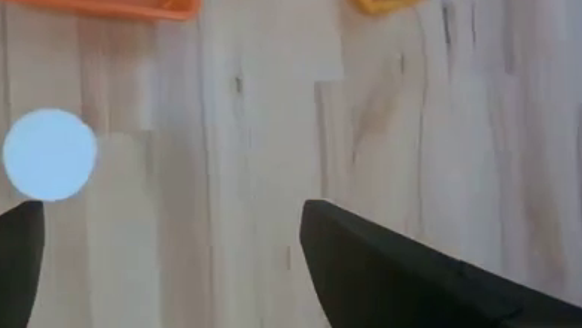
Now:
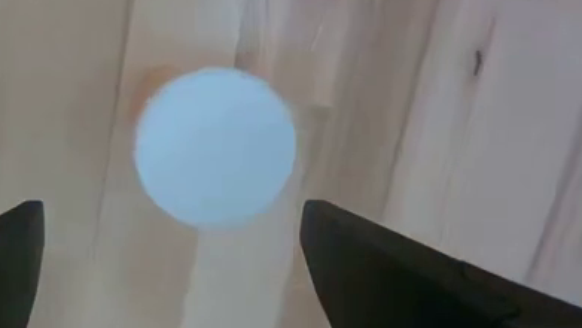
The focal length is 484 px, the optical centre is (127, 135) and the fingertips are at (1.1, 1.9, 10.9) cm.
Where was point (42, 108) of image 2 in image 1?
out of view
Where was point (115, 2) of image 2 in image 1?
out of view
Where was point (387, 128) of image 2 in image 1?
[193, 136]
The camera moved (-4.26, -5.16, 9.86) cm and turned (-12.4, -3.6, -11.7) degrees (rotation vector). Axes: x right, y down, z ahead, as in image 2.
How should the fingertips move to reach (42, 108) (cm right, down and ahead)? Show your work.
Same point in image 1: out of view, so can't triangulate
Depth ≈ 19.3 cm
Right of the camera = (x - centre x) × depth / focal length = (42 - 127) × 19.3 / 484 = -3.4 cm
Down from the camera = (y - centre y) × depth / focal length = (108 - 135) × 19.3 / 484 = -1.1 cm
Offset = (right, down, depth) - fingertips = (-3.4, -1.1, 19.3) - (1.1, 1.9, 10.9) = (-4.5, -3.0, 8.4) cm
Between the fingers? no
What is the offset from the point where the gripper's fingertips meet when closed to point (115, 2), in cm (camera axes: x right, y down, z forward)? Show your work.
Same point in image 1: out of view, so can't triangulate
Depth ≈ 18.7 cm
Right of the camera = (x - centre x) × depth / focal length = (115 - 127) × 18.7 / 484 = -0.5 cm
Down from the camera = (y - centre y) × depth / focal length = (2 - 135) × 18.7 / 484 = -5.1 cm
Offset = (right, down, depth) - fingertips = (-0.5, -5.1, 18.7) - (1.1, 1.9, 10.9) = (-1.6, -7.0, 7.8) cm
Between the fingers? no
